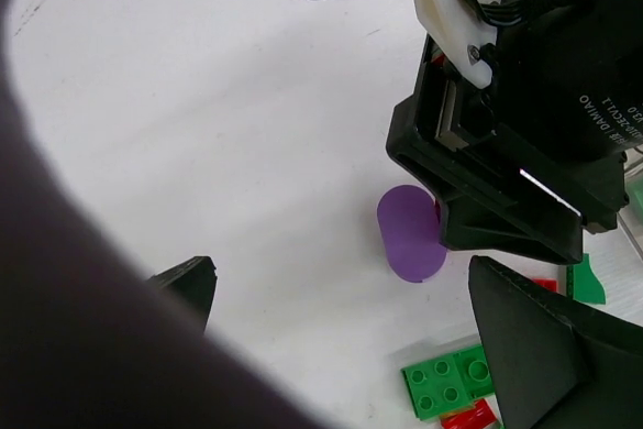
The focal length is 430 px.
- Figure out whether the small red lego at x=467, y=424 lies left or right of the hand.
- Right
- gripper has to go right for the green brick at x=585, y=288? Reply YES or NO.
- YES
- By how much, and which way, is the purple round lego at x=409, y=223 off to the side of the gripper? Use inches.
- 1.6 inches right
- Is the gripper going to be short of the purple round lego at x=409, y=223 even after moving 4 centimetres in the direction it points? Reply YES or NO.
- YES
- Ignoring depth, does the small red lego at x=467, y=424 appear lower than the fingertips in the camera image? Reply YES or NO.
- YES
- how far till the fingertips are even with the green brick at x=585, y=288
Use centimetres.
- 5.3 centimetres
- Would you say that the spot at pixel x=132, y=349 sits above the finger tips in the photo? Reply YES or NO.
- NO
